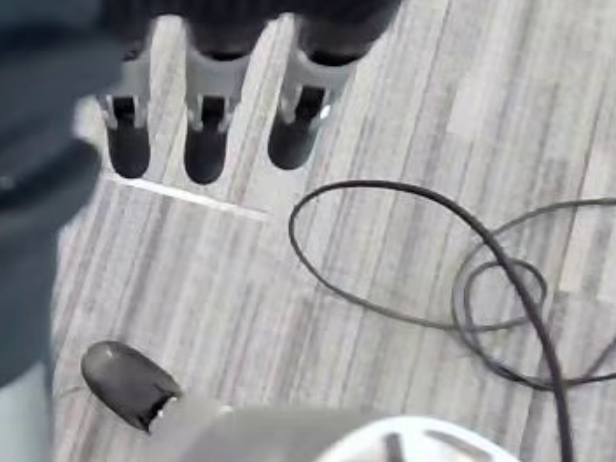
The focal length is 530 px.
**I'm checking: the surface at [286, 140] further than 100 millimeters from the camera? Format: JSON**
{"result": true}

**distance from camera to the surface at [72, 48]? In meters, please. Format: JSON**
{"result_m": 0.046}

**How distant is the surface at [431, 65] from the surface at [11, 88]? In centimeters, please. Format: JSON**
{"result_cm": 69.1}

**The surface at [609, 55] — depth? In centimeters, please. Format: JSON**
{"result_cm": 70.1}

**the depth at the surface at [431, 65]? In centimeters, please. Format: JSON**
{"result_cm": 68.7}

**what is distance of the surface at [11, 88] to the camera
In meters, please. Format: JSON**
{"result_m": 0.042}

